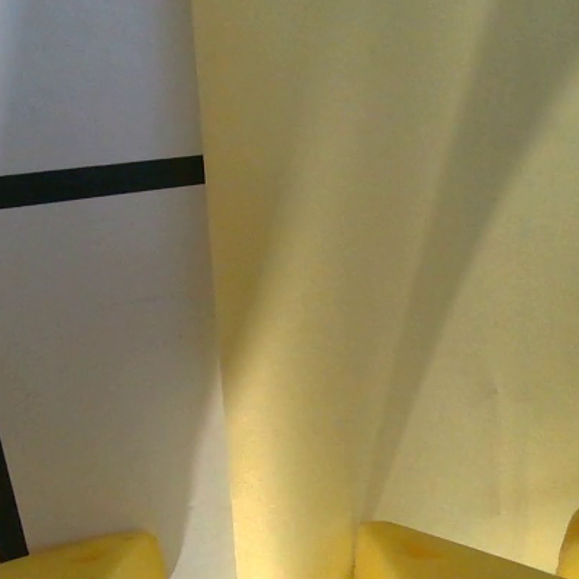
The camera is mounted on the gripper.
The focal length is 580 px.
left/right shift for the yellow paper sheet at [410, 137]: 27 millimetres right.
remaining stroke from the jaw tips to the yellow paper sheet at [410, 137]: 30 millimetres.
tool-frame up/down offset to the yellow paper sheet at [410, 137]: 60 millimetres up.
